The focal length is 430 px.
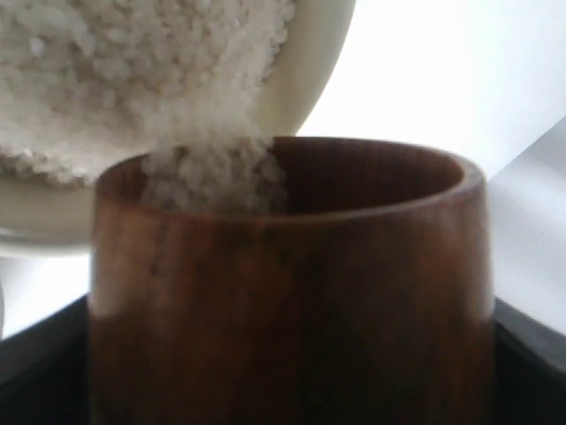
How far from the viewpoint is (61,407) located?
0.256ft

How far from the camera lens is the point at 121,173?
0.312ft

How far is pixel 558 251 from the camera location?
0.629 meters

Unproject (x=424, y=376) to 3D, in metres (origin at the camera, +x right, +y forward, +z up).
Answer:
(0.022, 0.067, -0.028)

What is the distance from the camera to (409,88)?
29.5cm

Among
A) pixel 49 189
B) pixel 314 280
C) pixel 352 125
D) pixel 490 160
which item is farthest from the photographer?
pixel 490 160

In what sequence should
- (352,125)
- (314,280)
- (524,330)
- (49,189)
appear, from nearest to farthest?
(314,280), (524,330), (49,189), (352,125)

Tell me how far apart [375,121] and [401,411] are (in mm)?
246

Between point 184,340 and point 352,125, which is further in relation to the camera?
point 352,125

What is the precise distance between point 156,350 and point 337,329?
1.10 inches

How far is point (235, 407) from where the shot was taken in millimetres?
63

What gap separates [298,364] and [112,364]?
3.3 cm

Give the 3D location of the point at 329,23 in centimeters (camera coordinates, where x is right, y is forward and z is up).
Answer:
(1.5, 14.3, 5.7)

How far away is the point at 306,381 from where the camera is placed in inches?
2.46

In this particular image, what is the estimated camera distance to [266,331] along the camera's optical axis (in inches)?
2.43

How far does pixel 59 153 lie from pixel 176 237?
6.8 cm

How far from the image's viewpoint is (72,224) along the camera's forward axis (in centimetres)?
12.2

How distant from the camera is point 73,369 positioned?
3.14 inches

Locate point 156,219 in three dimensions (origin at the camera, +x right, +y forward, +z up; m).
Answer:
(-0.019, 0.065, -0.003)

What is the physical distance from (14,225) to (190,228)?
7.1 cm

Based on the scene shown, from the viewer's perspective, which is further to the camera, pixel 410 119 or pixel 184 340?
pixel 410 119

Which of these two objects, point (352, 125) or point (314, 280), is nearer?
point (314, 280)
